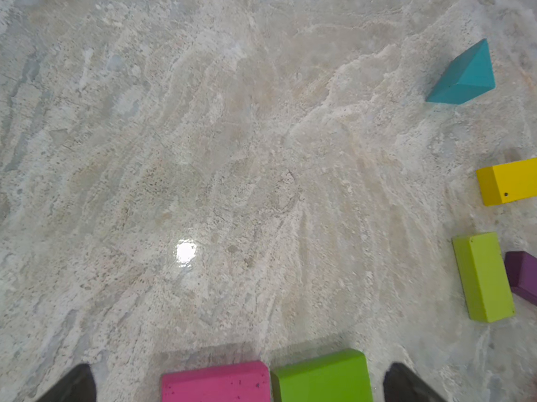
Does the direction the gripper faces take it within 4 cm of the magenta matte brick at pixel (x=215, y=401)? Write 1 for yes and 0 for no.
0
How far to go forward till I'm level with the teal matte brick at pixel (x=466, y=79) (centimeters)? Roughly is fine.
19 cm
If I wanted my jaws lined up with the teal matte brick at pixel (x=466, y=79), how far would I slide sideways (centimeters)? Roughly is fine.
Right by 17 cm
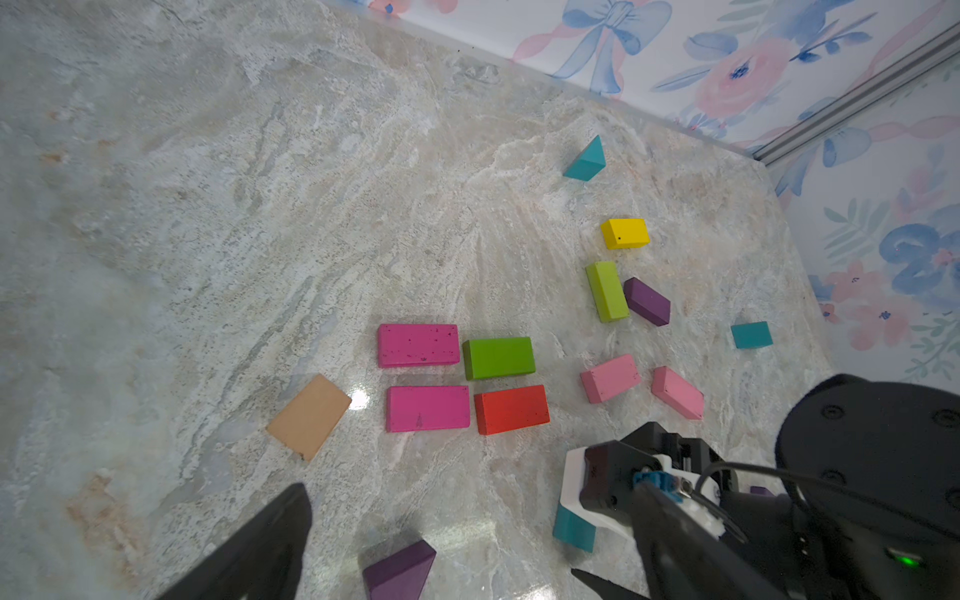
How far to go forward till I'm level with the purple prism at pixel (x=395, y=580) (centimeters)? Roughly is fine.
4 cm
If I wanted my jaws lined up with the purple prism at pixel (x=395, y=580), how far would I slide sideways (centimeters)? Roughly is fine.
Left by 4 cm
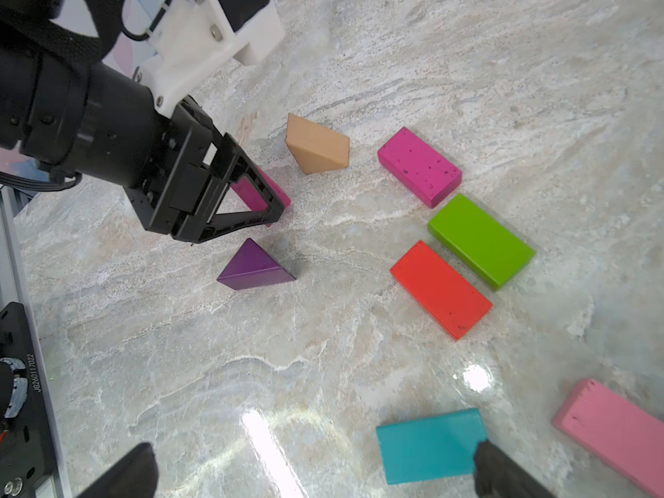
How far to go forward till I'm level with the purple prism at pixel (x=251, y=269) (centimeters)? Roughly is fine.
16 cm
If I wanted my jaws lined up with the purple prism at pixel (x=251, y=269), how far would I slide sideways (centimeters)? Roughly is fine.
Left by 5 cm
